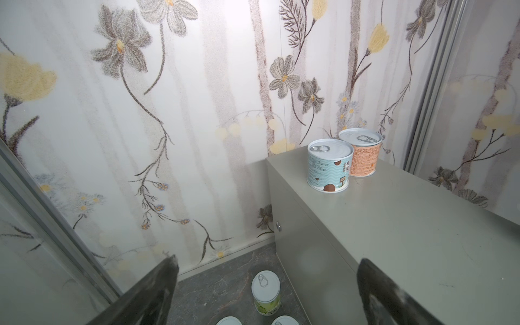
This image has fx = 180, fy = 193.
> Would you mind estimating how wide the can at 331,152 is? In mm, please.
I'd put it at 66 mm.
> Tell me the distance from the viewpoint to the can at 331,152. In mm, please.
I'd estimate 302 mm.
